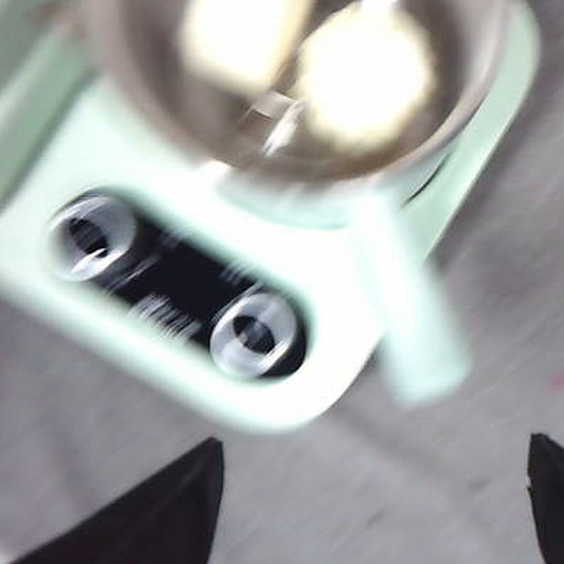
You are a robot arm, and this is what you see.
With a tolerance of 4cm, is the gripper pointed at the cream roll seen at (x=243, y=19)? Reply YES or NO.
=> NO.
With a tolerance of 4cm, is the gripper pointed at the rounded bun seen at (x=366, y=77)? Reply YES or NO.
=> NO.
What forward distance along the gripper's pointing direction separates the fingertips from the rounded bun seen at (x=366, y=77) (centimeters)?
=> About 16.5cm.
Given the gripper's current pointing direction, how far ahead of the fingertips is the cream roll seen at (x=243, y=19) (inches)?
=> About 6.7in.
